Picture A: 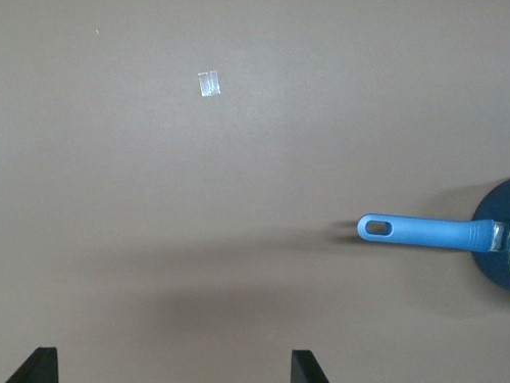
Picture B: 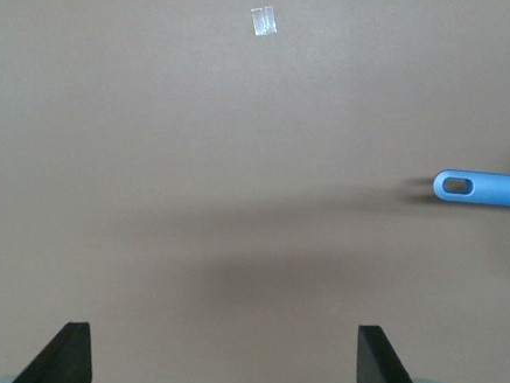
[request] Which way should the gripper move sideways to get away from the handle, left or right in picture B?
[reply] Left
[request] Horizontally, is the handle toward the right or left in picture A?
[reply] Right
